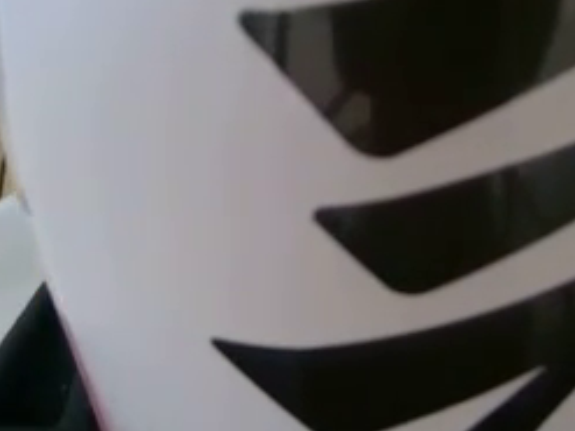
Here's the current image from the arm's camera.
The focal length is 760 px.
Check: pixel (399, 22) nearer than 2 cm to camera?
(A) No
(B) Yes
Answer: (A)
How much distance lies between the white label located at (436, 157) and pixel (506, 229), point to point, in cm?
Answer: 0.8 cm.
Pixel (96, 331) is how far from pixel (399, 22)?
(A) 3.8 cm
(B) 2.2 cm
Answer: (A)
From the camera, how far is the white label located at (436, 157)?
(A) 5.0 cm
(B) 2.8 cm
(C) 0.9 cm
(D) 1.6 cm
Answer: (A)
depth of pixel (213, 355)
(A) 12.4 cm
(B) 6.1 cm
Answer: (B)
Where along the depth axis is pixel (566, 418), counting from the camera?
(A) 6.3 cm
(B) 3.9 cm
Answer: (A)
